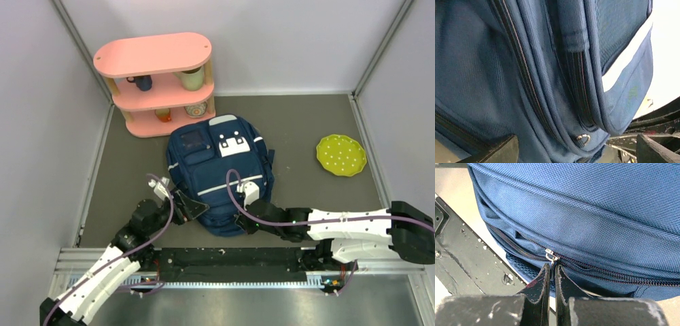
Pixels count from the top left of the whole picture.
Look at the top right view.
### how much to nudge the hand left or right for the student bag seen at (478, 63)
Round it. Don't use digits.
Five centimetres left

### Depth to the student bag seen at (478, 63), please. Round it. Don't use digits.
Eleven centimetres

